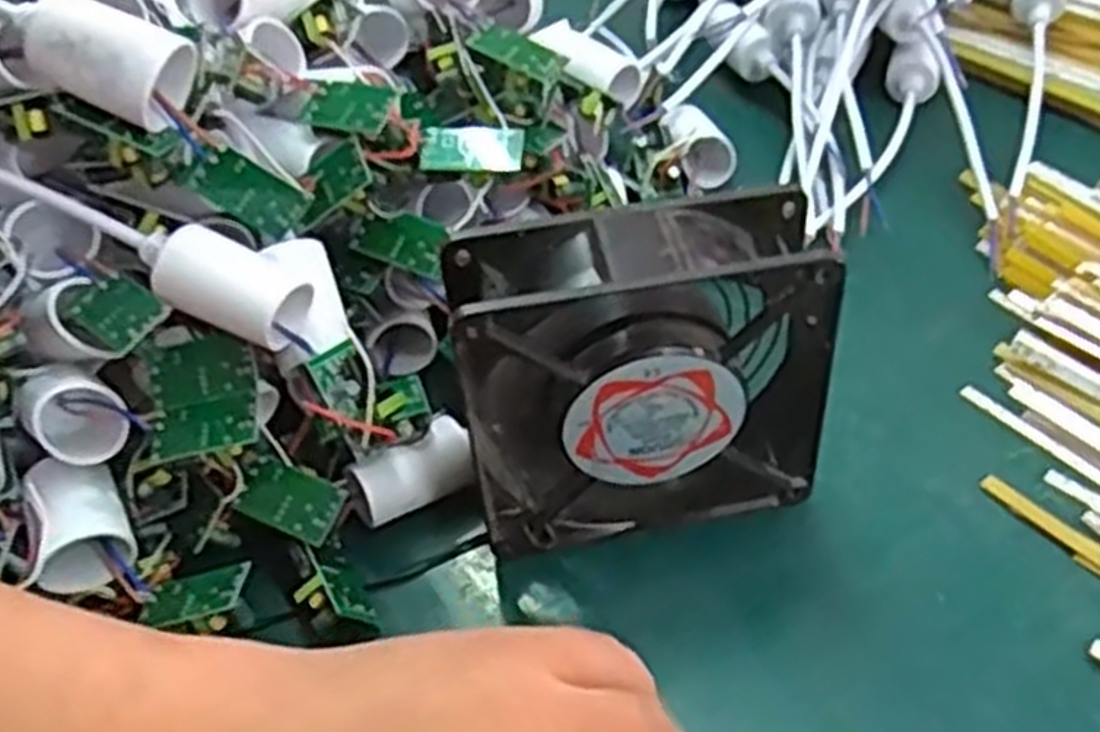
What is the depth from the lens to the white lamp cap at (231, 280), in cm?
35.1
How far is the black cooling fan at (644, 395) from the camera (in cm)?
36.6
